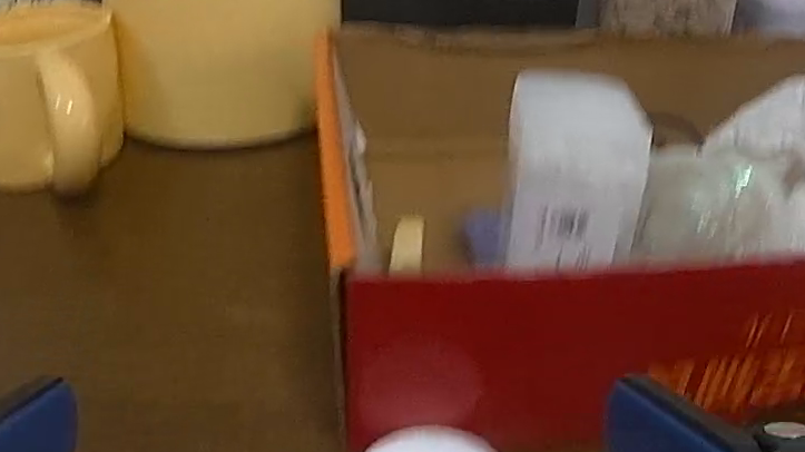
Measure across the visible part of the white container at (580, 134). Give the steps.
Real size ≈ 4.4 cm
Edges: (509, 169), (647, 176)
Size in the image = sqrt((647 - 509)^2 + (176 - 169)^2) = 138 px
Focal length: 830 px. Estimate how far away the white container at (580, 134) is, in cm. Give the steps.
Distance from the camera = focal length * real size / size in the image = 830 * 4.4 / 138 = 26.5 cm
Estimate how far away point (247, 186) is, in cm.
41.3
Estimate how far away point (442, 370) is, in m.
0.221
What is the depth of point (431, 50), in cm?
41.4
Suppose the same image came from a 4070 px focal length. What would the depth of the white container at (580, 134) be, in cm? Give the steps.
Distance from the camera = focal length * real size / size in the image = 4070 * 4.4 / 138 = 129.8 cm
